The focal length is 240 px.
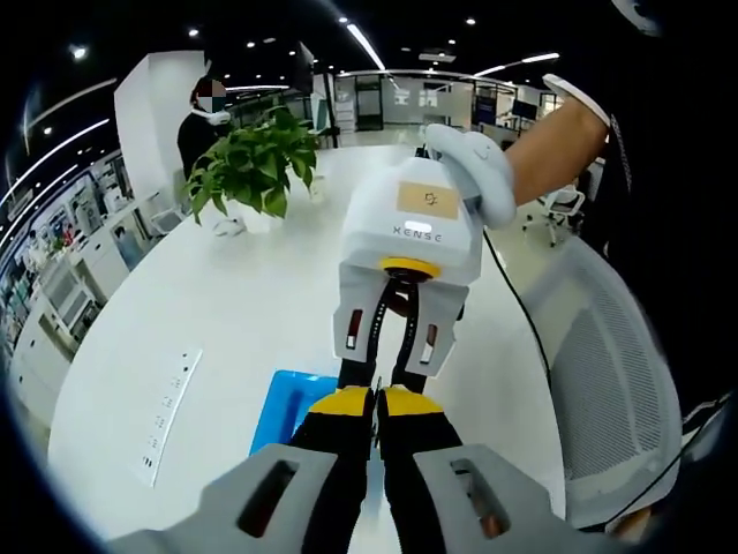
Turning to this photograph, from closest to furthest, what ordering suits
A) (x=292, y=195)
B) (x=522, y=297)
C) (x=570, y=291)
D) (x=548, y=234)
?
1. (x=570, y=291)
2. (x=522, y=297)
3. (x=292, y=195)
4. (x=548, y=234)

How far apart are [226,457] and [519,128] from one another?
5953mm

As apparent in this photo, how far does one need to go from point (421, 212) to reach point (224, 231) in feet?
2.48

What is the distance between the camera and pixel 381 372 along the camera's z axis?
1.060 feet

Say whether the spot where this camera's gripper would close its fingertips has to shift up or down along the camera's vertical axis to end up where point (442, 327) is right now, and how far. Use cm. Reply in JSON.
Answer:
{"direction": "up", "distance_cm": 2.7}

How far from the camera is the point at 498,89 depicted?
153.34 inches

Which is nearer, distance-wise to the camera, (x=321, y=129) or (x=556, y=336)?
(x=556, y=336)

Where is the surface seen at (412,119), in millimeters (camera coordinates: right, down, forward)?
(953, -4043, 5211)

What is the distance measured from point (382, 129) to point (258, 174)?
6221 mm

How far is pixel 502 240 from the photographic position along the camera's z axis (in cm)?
192.5

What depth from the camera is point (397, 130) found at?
5424 millimetres

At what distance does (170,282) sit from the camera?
0.50 metres

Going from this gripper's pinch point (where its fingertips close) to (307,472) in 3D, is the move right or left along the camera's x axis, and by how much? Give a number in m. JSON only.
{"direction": "left", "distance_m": 0.020}

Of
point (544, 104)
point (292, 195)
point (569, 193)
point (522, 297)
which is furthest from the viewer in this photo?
point (544, 104)

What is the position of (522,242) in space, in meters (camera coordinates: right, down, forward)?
(1.325, -0.319, 1.881)

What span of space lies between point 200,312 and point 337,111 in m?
6.53

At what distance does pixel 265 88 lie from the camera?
400.2cm

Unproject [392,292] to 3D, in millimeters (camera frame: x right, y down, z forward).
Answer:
(12, 9, 158)

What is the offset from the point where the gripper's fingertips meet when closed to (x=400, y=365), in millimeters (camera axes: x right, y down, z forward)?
(13, -2, 36)

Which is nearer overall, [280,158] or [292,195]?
[280,158]

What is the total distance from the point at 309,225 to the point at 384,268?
0.60m

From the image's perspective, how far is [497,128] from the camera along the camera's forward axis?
397.9 centimetres

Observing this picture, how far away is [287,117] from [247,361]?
0.57 metres

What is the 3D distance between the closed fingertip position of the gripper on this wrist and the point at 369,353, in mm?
41

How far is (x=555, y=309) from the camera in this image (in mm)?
343

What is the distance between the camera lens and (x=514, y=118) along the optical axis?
3759 mm
